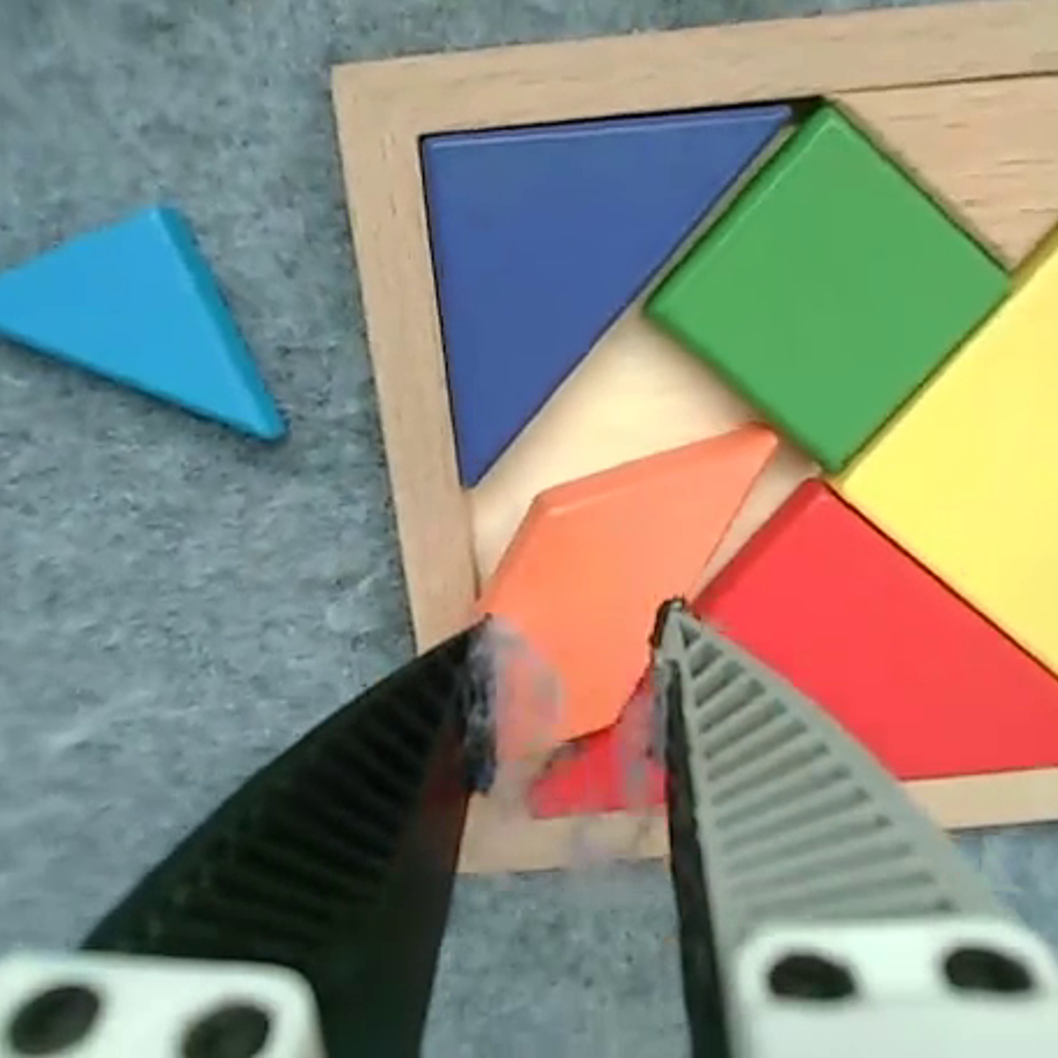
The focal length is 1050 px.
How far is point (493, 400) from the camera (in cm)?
14.6
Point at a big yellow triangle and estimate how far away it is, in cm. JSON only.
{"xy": [1024, 476], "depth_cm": 14.9}
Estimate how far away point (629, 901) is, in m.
0.18
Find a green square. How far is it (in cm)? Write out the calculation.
Position in the image: (834, 286)
Edge pixels: (738, 388), (921, 191)
Size in pixels = √((921 - 738)² + (388 - 191)²) = 269 px
Real size ≈ 3.4 cm
Distance from the camera = focal length · real size / size in pixels = 1050 · 3.4 / 269 = 13.3 cm
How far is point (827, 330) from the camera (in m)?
0.14
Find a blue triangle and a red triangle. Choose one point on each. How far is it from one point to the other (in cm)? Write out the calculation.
Blue triangle: at (121, 302), depth ≈ 14.1 cm
Red triangle: at (817, 595), depth ≈ 15.3 cm
Offset across the image ≈ 10.4 cm
Depth offset = 15.3 - 14.1 = 1.2 cm
Total distance = √(offset across the image² + depth offset²) = √(10.4² + 1.2²) = 10.5 cm
